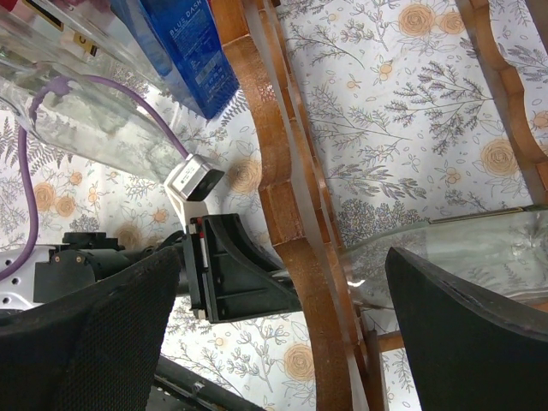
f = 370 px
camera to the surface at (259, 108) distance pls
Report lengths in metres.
0.175 m
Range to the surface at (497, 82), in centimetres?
37.6 cm
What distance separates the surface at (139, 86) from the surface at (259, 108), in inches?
14.9 in
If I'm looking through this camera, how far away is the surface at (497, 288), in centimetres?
31.1 cm
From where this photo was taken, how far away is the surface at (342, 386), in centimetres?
14.7 cm
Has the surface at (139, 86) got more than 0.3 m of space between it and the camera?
yes
